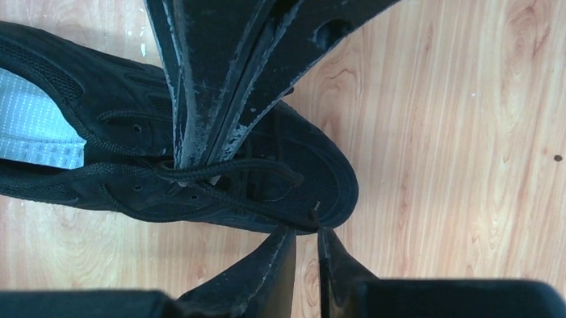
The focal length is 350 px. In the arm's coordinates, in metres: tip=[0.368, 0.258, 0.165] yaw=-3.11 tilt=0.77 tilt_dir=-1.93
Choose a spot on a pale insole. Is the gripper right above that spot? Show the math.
Pale insole: at (29, 135)
Spot straight below the gripper: (270, 201)
Gap right in the image ≈ -0.133 m
Gap up in the image ≈ 0.044 m
Image right, in the arm's axes = (cos(yaw), sin(yaw)) = (cos(-3.11), sin(-3.11)) = (-1.000, -0.032)
Image up, in the arm's axes = (-sin(yaw), cos(yaw)) = (0.032, -1.000)
Move = gap right × image right + gap up × image up = -0.133 × (-1.000, -0.032) + 0.044 × (0.032, -1.000) = (0.134, -0.040) m
Goal = tip + move = (0.368, 0.258) + (0.134, -0.040) = (0.502, 0.218) m
Length of the move = √(0.134² + (-0.040)²) = 0.140 m
Lined up (within 0.02 m)? 0.140 ≥ 0.02, so no
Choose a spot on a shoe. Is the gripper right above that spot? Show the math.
Shoe: at (52, 90)
Spot straight below the gripper: (270, 201)
Gap right in the image ≈ -0.101 m
Gap up in the image ≈ 0.063 m
Image right, in the arm's axes = (cos(yaw), sin(yaw)) = (cos(-3.11), sin(-3.11)) = (-1.000, -0.032)
Image up, in the arm's axes = (-sin(yaw), cos(yaw)) = (0.032, -1.000)
Move = gap right × image right + gap up × image up = -0.101 × (-1.000, -0.032) + 0.063 × (0.032, -1.000) = (0.103, -0.060) m
Goal = tip + move = (0.368, 0.258) + (0.103, -0.060) = (0.471, 0.198) m
Length of the move = √(0.103² + (-0.060)²) = 0.119 m
Lined up (within 0.02 m)? 0.119 ≥ 0.02, so no
